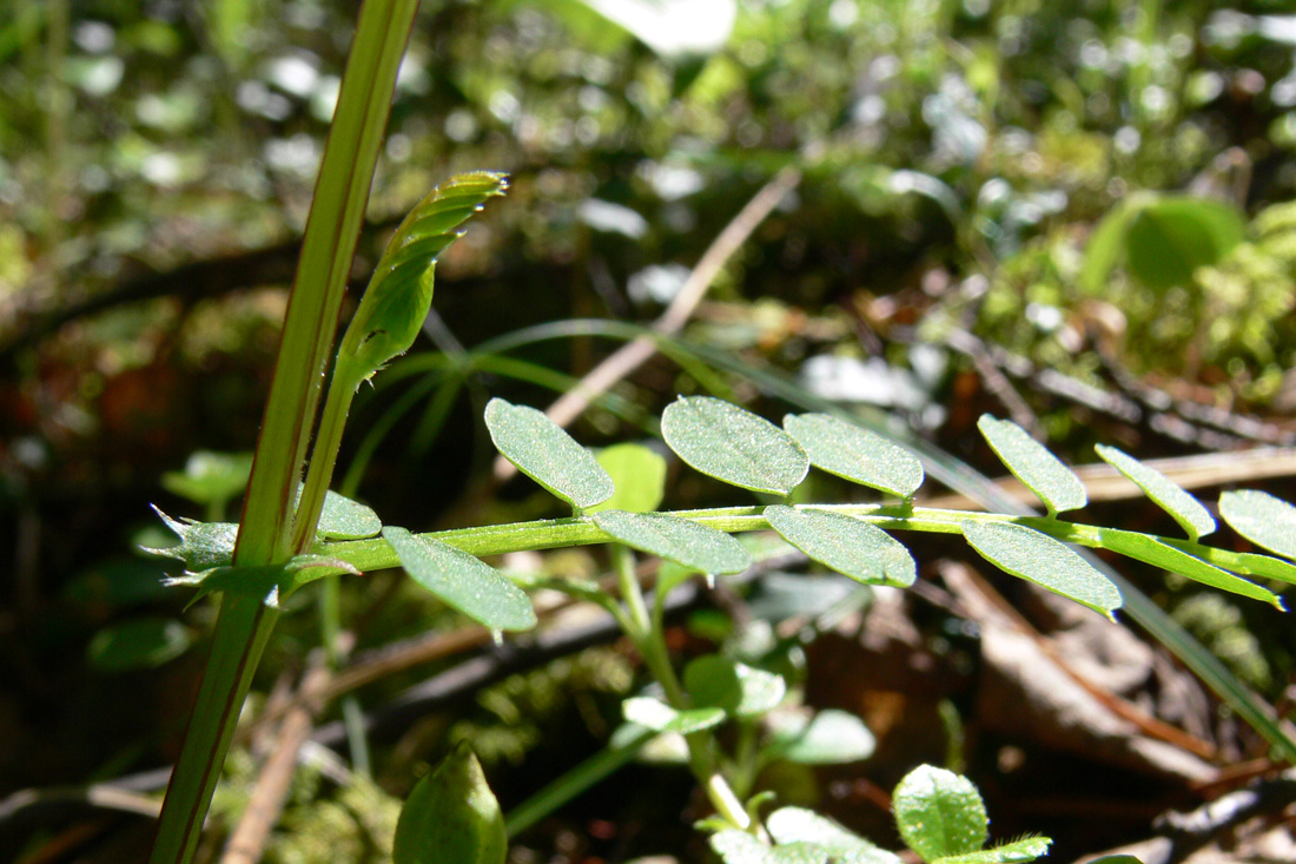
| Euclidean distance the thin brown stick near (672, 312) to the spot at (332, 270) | 13.2 cm |
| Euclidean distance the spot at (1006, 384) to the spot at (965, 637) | 4.0 cm |
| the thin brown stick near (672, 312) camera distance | 18.8 cm |
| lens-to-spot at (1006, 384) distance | 14.7 cm |
